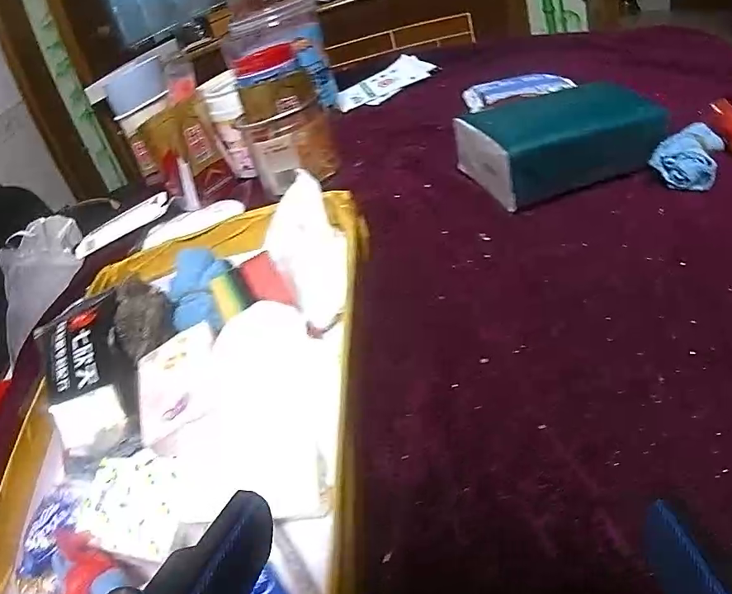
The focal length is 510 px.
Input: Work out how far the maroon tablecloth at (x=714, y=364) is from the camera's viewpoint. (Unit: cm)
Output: about 20.4 cm
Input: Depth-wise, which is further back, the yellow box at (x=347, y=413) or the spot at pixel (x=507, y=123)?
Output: the spot at pixel (x=507, y=123)
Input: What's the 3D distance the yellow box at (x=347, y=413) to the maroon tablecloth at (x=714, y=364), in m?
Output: about 0.178 m
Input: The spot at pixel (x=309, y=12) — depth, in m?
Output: about 0.524 m
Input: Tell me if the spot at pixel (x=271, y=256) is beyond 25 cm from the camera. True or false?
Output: true
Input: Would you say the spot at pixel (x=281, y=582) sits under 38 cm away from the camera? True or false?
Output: true
